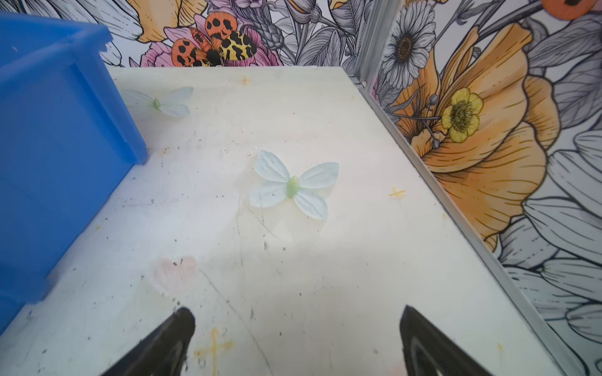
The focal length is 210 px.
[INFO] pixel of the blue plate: no blue plate in this image
[INFO] pixel of the pale butterfly: x=293, y=187
[INFO] viewer distance to the spot at pixel x=245, y=137: 27.8 cm
[INFO] the spot at pixel x=455, y=220 depth estimate: 23.0 cm
[INFO] the bin @ x=62, y=156 distance to camera: 15.8 cm
